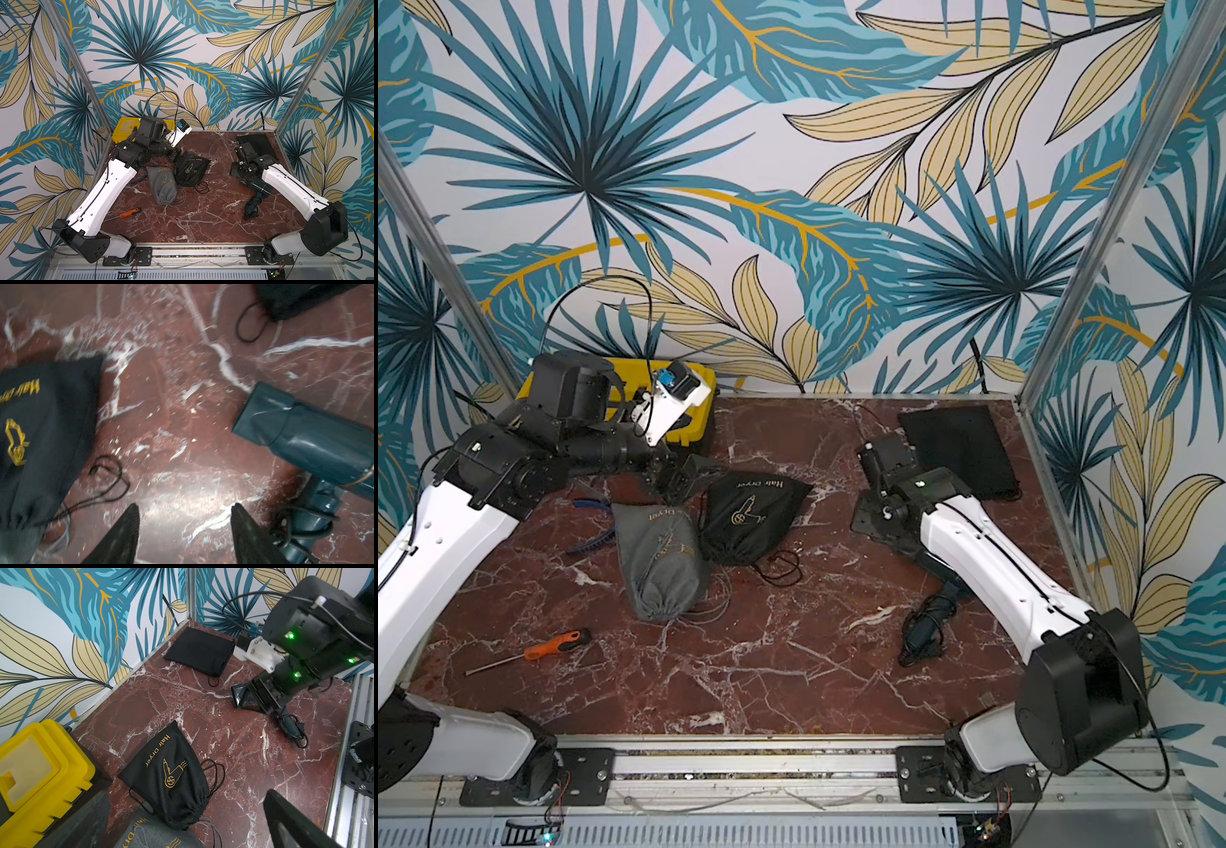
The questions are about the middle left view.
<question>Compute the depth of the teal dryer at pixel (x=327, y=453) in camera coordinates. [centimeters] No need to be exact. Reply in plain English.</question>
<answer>Somewhere near 15 cm.</answer>
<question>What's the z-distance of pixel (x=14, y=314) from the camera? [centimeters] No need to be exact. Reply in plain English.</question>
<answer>26 cm or so.</answer>
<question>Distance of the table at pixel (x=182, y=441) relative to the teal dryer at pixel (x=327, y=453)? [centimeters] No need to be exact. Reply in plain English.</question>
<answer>My estimate is 16 cm.</answer>
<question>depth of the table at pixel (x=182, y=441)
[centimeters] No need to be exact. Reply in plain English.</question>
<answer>I'd estimate 24 cm.</answer>
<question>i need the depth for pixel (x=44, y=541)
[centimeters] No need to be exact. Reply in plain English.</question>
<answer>Somewhere near 28 cm.</answer>
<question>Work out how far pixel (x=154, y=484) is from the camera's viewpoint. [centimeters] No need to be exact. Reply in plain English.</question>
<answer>I'd estimate 25 cm.</answer>
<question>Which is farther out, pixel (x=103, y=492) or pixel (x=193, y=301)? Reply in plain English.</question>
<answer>Pixel (x=103, y=492), it's more distant.</answer>
